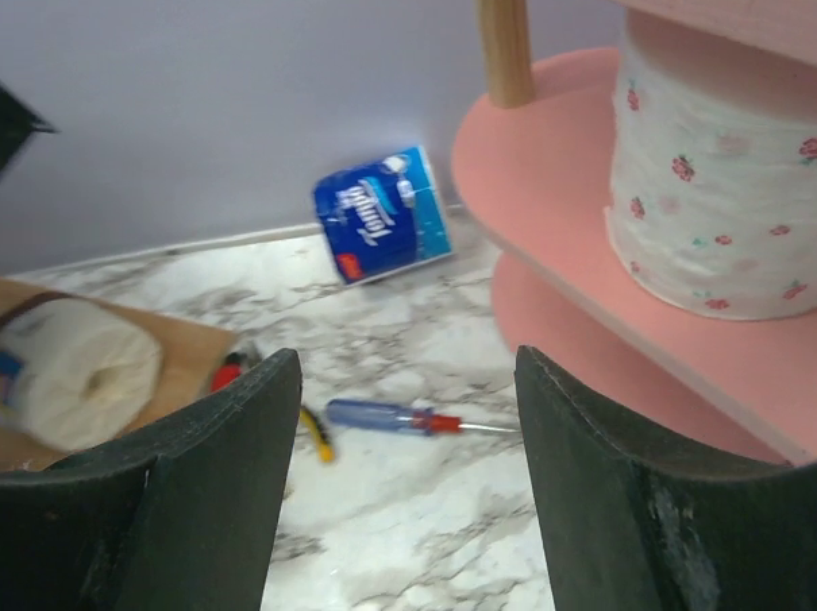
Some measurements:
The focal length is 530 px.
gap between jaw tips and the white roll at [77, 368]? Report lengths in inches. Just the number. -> 16.4
